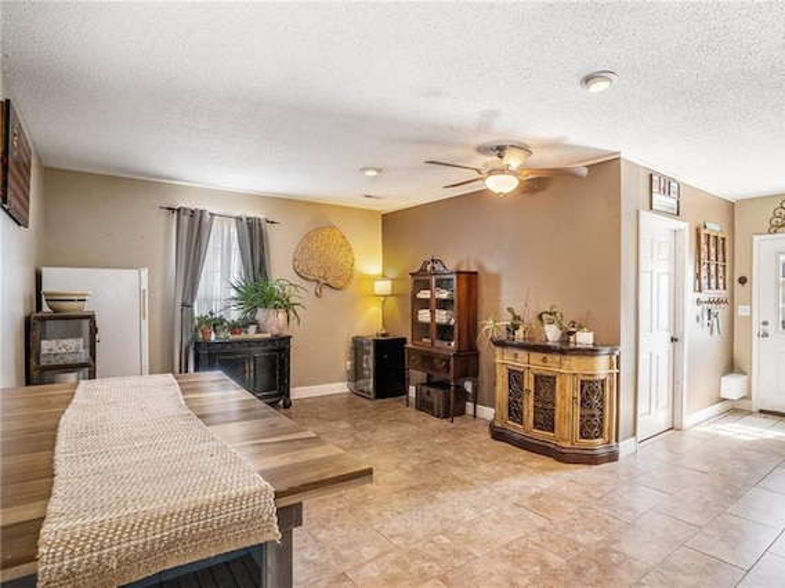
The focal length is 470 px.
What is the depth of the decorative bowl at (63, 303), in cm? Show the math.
Edges: (42, 295), (89, 297)
True size ≈ 36.1 cm
Size in pixels = √((89 - 42)² + (297 - 295)²) = 47 px
Depth = focal length · true size / size in pixels = 470 · 36.1 / 47 = 361.0 cm
